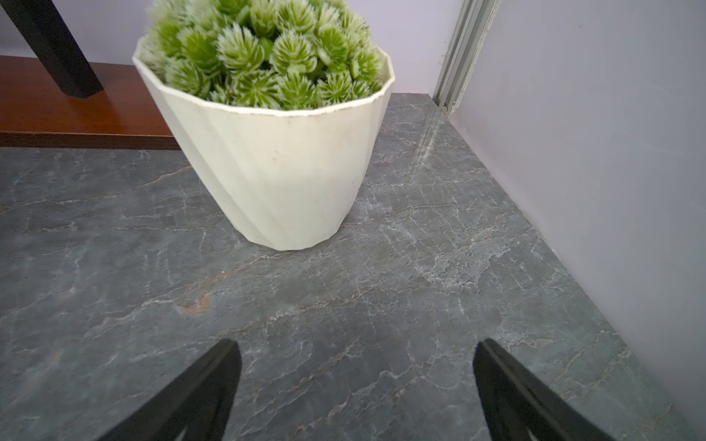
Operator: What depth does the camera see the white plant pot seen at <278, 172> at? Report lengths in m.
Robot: Approximately 0.123 metres.
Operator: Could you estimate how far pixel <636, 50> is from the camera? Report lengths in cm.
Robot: That's 22.4 centimetres.
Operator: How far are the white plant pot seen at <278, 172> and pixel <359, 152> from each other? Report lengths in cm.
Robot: Approximately 4.6 centimetres.
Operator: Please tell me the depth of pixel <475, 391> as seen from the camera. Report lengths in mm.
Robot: The depth is 160 millimetres.
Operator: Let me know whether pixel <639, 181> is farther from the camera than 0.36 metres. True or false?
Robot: false
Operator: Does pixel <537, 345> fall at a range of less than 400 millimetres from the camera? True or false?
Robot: true
